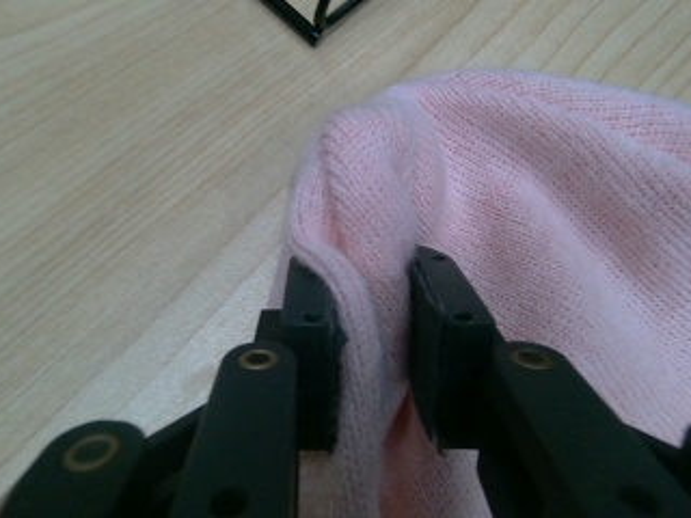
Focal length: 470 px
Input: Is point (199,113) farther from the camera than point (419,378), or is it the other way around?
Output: Point (199,113).
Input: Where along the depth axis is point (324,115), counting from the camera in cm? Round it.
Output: About 14 centimetres.
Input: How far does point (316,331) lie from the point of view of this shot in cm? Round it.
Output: About 8 centimetres.
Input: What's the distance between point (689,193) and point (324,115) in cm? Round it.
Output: About 9 centimetres.
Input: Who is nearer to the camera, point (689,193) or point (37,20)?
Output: Point (689,193).
